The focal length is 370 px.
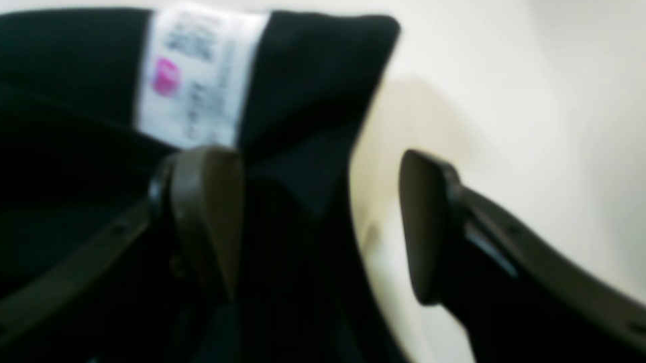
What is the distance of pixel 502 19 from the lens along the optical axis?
0.550ft

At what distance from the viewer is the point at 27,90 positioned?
10.6 cm

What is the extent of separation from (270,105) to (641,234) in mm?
142

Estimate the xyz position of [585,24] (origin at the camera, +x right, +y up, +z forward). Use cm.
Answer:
(11.8, 7.1, 16.9)

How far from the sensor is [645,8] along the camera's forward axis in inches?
6.90

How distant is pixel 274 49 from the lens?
0.11 m

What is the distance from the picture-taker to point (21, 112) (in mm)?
103

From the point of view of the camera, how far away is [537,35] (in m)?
0.17

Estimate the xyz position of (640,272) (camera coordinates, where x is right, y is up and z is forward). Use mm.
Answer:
(114, -33, 130)

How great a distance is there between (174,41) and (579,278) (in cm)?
11.7

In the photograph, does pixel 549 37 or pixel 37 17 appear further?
pixel 549 37

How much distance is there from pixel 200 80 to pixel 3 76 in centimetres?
5.5

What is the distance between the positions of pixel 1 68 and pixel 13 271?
0.06 metres

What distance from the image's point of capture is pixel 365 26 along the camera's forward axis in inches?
4.13

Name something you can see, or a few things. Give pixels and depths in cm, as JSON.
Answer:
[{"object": "bare table", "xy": [595, 94], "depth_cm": 15.6}, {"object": "tag", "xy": [196, 74], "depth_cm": 11.5}]

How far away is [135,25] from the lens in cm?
11.1

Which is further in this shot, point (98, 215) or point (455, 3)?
point (455, 3)
